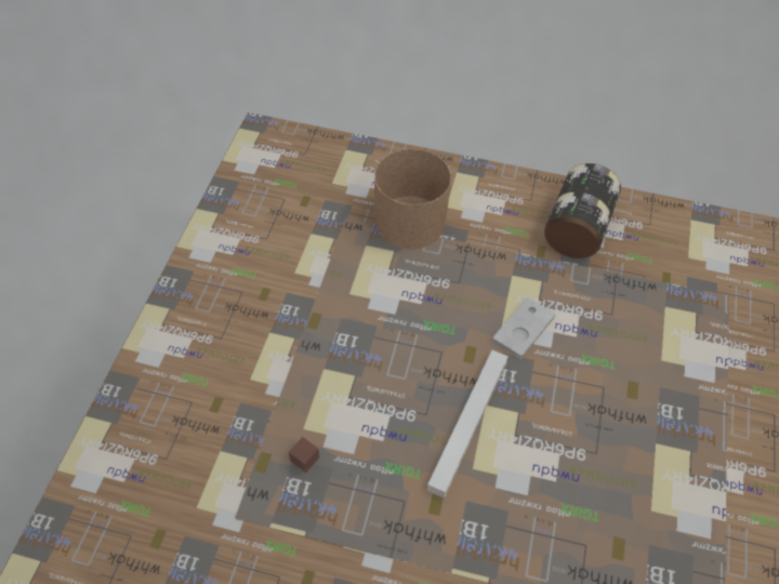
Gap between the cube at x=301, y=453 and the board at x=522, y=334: 25.3 centimetres
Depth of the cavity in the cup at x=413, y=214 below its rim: 8.6 centimetres
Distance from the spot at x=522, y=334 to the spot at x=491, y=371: 7.4 centimetres
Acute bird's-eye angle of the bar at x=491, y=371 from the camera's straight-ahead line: 24°
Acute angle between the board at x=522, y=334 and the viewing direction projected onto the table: 37°
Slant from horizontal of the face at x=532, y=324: 1°
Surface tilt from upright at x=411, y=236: 3°
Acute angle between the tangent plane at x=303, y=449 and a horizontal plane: 0°
